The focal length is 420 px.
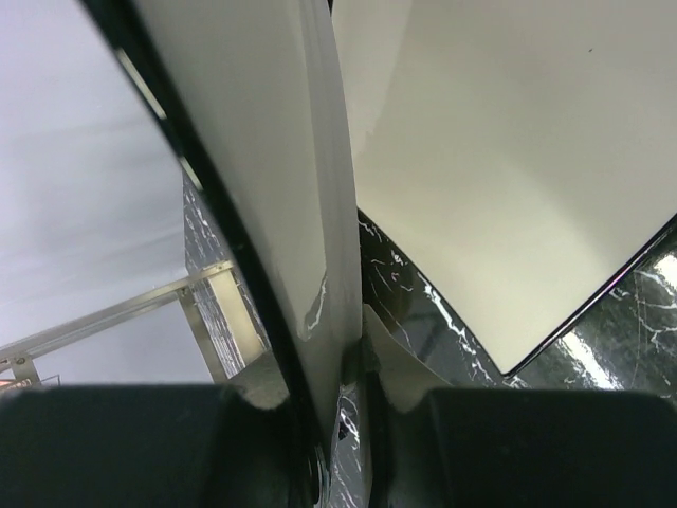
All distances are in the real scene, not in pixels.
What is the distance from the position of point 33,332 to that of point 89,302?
13.8 cm

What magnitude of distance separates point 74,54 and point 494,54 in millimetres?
512

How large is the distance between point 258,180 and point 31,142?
0.649m

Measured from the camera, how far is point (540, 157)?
0.617 feet

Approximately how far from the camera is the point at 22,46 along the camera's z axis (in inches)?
17.74

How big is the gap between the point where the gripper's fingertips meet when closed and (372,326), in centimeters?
3.6

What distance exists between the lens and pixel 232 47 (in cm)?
6.2

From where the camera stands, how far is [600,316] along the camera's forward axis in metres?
0.193

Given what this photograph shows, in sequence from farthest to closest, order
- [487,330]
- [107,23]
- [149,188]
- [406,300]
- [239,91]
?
[149,188]
[406,300]
[487,330]
[239,91]
[107,23]

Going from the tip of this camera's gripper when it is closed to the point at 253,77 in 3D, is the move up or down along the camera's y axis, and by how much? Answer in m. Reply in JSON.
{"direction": "up", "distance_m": 0.049}

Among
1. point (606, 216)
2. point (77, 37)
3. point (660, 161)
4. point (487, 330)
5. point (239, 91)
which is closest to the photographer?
point (239, 91)

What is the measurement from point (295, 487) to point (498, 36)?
0.644ft

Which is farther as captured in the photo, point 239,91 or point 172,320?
point 172,320

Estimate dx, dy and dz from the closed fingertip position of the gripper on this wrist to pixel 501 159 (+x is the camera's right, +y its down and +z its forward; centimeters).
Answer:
(8.1, -6.9, 5.5)

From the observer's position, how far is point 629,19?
14.4cm

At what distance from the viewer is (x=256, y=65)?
0.069 m

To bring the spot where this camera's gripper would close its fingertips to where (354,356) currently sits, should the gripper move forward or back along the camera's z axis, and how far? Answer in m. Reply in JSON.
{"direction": "back", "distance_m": 0.036}

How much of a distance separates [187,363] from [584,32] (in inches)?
43.62

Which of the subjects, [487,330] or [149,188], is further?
[149,188]

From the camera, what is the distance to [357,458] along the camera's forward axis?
1.749ft

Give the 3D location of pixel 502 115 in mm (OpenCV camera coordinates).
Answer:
(76, -68, 196)

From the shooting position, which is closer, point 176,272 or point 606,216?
point 606,216

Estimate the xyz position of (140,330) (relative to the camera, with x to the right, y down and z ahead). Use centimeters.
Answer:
(-53.0, 18.9, 107.9)

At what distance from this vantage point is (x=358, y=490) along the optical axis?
0.574m

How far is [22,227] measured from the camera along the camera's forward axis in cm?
66.7

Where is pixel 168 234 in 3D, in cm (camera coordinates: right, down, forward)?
(-38.8, -5.4, 92.3)

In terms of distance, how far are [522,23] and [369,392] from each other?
175 mm
